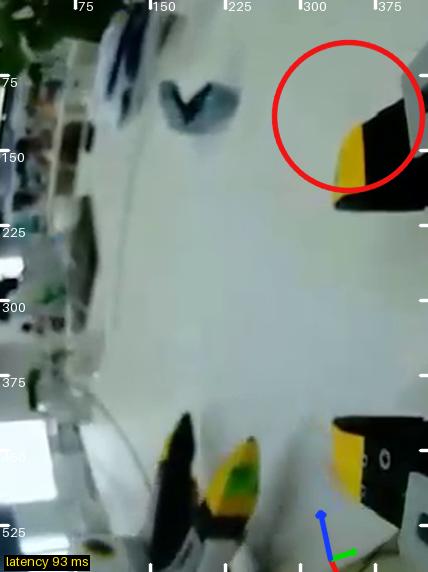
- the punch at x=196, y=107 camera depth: 24.1 cm.
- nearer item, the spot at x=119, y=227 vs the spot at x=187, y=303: The spot at x=187, y=303.
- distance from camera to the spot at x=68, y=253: 84.3 cm.
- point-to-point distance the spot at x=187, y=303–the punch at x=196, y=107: 17.8 cm.
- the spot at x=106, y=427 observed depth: 64.9 cm.
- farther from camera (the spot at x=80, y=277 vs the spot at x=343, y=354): The spot at x=80, y=277.
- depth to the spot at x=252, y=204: 22.1 cm.
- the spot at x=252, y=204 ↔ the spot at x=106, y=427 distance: 62.8 cm.
